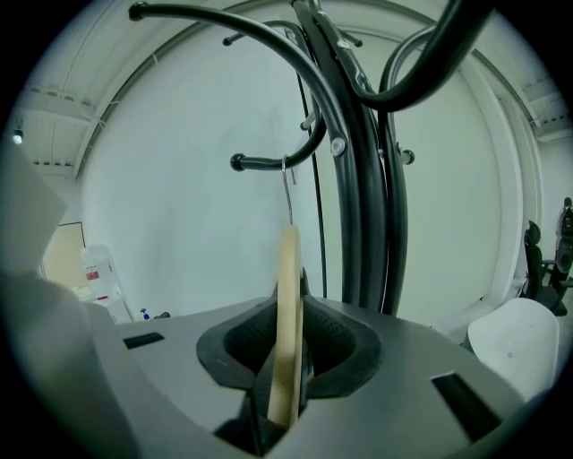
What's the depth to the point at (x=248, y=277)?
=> The point at (x=248, y=277) sits about 0.403 m away.
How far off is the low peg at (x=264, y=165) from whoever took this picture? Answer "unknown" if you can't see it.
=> It's roughly 0.133 m from the lens.
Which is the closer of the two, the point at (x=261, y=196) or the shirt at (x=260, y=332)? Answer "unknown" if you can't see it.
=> unknown
